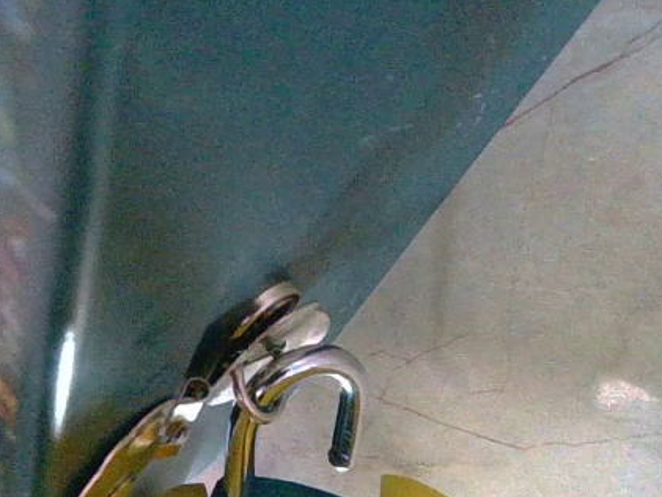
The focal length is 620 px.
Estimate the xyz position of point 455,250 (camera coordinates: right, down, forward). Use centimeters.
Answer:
(2.1, 0.1, 10.5)

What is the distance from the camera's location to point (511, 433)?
11.2cm

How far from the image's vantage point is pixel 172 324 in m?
0.061

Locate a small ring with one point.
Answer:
(241, 387)

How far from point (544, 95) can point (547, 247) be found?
2.2 centimetres

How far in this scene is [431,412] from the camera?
4.83 inches

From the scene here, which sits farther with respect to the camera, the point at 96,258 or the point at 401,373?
the point at 401,373

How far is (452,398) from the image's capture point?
11.8 centimetres

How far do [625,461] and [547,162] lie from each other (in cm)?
5.0

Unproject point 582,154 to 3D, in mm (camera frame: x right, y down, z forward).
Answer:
(34, -12, 86)

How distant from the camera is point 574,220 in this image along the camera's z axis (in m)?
0.090

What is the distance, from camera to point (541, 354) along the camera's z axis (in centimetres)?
10.2

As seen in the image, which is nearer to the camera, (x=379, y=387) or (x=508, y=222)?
(x=508, y=222)

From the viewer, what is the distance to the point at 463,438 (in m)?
0.120

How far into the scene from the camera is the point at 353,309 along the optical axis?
0.391 ft

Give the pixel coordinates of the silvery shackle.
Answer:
(316, 367)

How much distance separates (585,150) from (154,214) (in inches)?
2.46

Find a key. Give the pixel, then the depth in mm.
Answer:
(126, 467), 75 mm

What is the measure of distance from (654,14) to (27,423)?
0.082 meters
